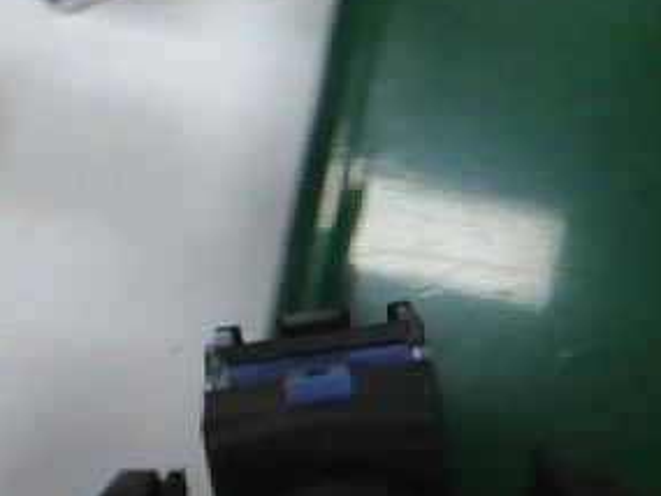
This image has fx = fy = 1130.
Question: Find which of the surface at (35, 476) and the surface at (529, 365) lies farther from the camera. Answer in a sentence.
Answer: Depth comparison of the surface at (35, 476) and the surface at (529, 365): the farther is the surface at (35, 476).

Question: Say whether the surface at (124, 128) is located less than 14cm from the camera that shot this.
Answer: nope

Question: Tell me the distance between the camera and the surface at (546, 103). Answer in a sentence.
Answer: The surface at (546, 103) appears at a camera distance of 21.7cm.

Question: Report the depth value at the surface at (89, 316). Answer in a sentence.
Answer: In this image, the depth of the surface at (89, 316) is roughly 28.1cm.

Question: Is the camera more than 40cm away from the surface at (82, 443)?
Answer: nope

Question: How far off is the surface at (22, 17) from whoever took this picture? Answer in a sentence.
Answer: Judging by eye, the surface at (22, 17) is 27.8cm from the camera.

